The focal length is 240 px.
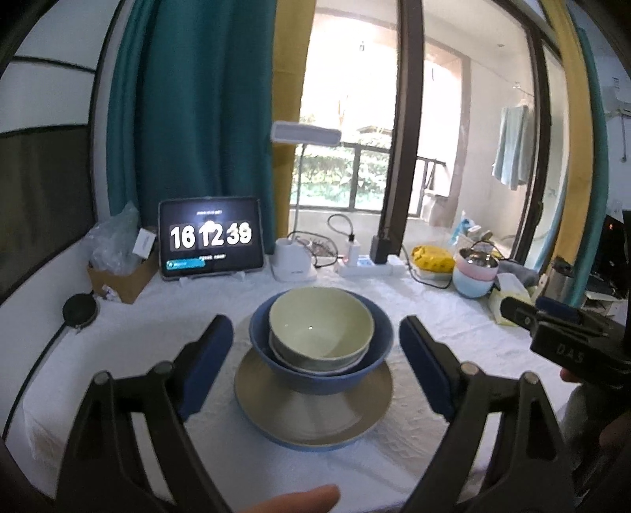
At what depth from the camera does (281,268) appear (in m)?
0.580

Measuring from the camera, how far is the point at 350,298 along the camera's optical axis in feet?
0.992

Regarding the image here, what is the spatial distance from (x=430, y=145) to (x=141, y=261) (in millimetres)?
2468

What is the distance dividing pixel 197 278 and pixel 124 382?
484 mm

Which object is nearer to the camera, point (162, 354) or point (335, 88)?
point (162, 354)

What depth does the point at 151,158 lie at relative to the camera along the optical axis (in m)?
0.462

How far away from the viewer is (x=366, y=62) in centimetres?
107.9

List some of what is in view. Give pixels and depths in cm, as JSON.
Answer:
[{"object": "cardboard box", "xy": [118, 280], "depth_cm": 35.3}, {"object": "pale green bowl", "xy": [322, 324], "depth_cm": 30.2}, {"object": "blue bowl", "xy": [379, 328], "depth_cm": 27.7}, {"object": "blue plate", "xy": [312, 447], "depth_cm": 18.2}, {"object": "beige plate", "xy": [316, 410], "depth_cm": 25.7}]

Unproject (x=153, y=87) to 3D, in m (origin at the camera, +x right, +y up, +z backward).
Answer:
(-0.376, 0.392, -0.369)

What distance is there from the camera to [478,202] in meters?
2.187

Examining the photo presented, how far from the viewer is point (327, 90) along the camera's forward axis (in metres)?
1.174

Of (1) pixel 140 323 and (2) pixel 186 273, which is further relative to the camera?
(2) pixel 186 273

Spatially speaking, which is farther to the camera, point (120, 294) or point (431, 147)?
point (431, 147)

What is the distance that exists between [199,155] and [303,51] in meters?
0.350

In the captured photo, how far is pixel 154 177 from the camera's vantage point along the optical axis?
1.611ft

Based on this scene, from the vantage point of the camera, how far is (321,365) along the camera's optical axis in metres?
0.222

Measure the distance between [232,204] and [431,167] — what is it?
2.315m

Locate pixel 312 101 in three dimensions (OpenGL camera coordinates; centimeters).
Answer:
(-0.4, 88.8, -119.8)
